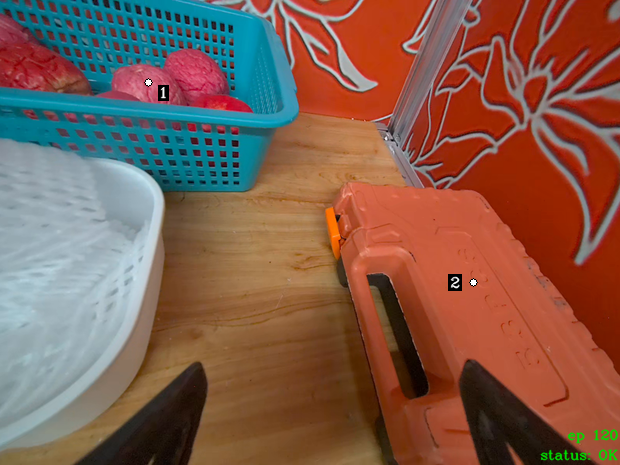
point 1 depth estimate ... 26.7 cm
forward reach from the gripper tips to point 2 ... 11.6 cm
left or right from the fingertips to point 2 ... right
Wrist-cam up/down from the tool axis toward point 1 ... up
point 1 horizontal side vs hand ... left
